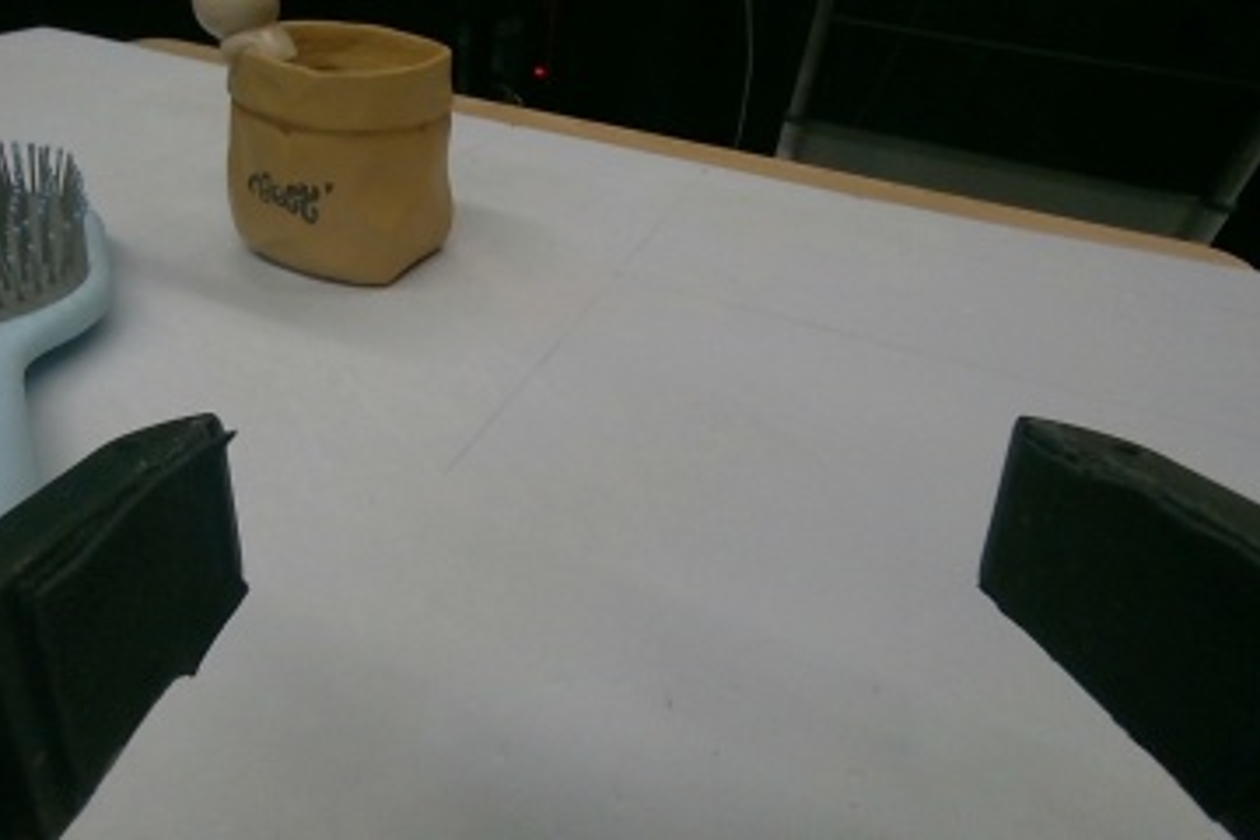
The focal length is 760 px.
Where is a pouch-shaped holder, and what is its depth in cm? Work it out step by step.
Location: (341, 117)
Opposite edges: (229, 154), (446, 154)
Span in pixels = 446 - 229 = 217 px
True span ≈ 7.8 cm
Distance from the camera = focal length * true span / span in pixels = 760 * 7.8 / 217 = 27.3 cm
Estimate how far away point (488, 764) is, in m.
0.145
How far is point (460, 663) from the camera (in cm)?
16.2
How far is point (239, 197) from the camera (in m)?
0.283
